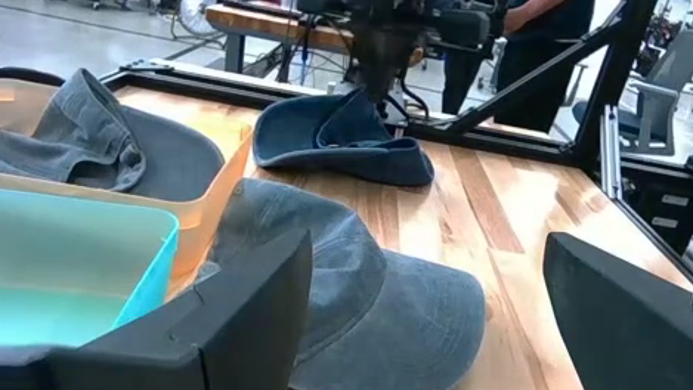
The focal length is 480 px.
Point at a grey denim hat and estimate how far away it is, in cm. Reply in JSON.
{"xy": [389, 344], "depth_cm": 30.1}
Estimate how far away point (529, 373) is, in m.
0.343
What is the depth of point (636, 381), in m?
0.075
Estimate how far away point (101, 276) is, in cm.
32.4
